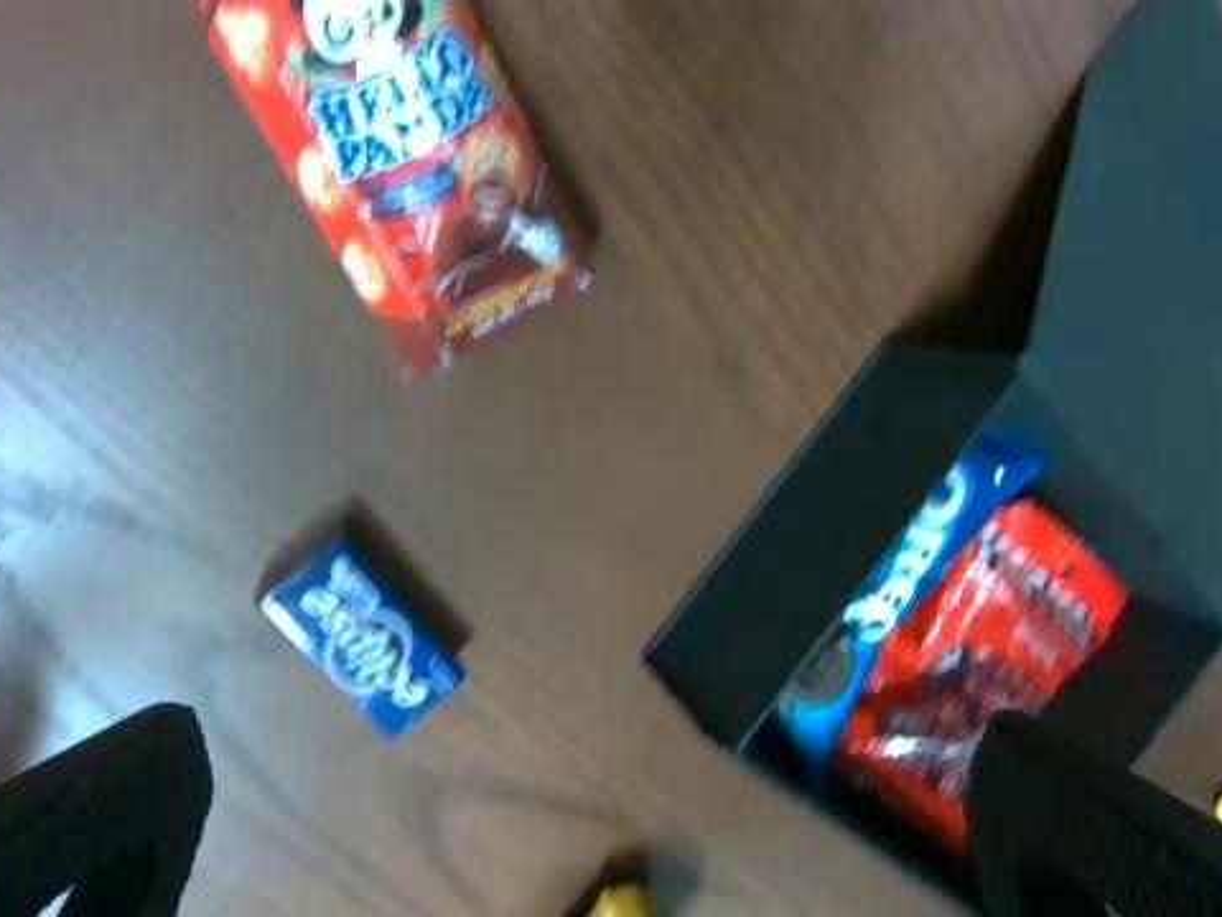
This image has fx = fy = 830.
If the picture were flipped upside down, would the panda packet near (375, 90) be below the blue wrapper near (347, 622)?
Answer:
yes
If this photo were rotated 90 degrees counterclockwise, would the panda packet near (375, 90) end up nearer the bottom or top?
Answer:
bottom
Which of the panda packet near (375, 90) or the blue wrapper near (347, 622) survives longer if the picture is cropped downward from its top?
Answer:
the blue wrapper
